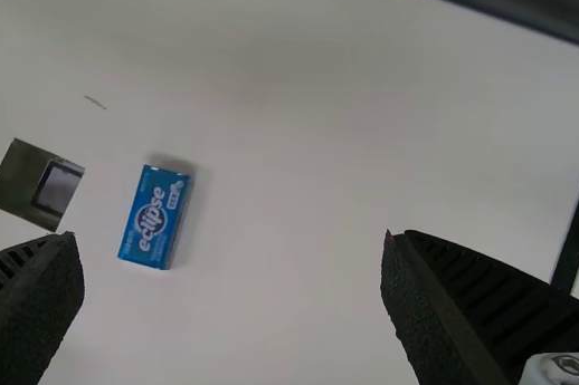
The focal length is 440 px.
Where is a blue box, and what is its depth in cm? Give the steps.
Pixel: (154, 217)
Endpoints: (142, 264), (166, 170)
Size in the image = √((166 - 142)² + (264 - 170)²) = 97 px
Physical size ≈ 7.6 cm
Depth = focal length · physical size / size in the image = 440 · 7.6 / 97 = 34.5 cm
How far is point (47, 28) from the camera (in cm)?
39.1
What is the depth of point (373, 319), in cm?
34.9
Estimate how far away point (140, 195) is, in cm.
34.5
